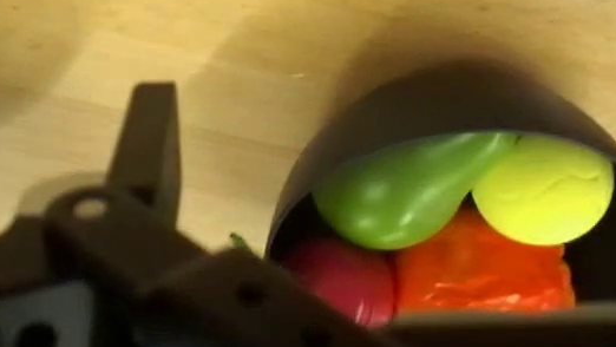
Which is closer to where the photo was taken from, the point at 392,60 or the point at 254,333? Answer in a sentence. Comparing the point at 392,60 with the point at 254,333, the nearer to the camera is the point at 254,333.
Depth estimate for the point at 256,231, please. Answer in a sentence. The depth of the point at 256,231 is 44.0 centimetres.
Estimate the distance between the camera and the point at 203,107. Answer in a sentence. The estimated depth of the point at 203,107 from the camera is 38.3 centimetres.
